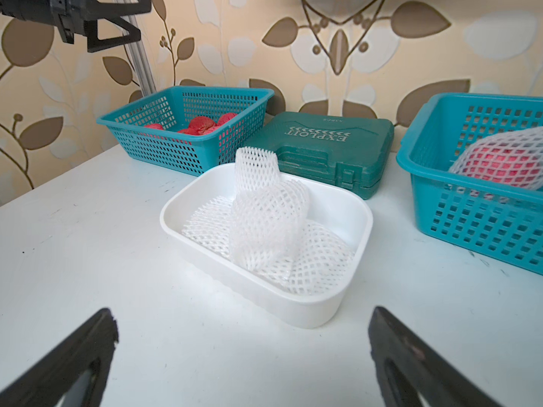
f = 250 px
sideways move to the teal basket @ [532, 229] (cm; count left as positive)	-27.6
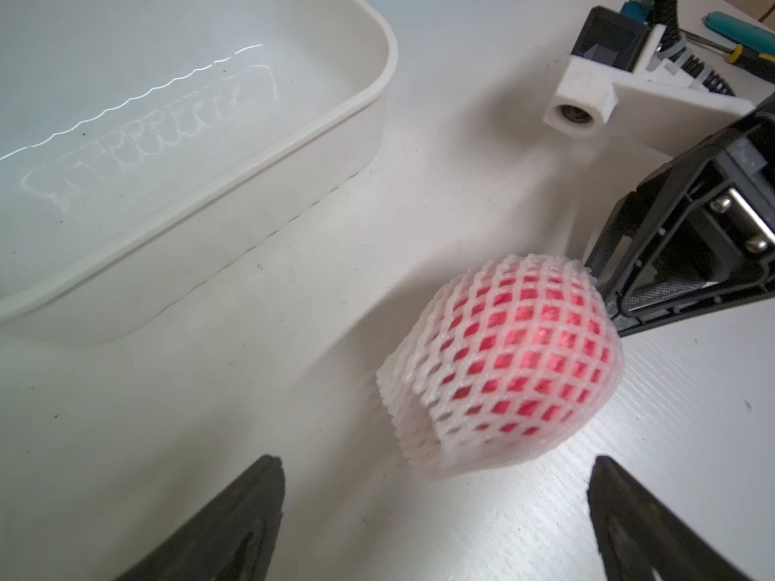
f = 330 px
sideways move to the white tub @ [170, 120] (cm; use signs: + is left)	17.8
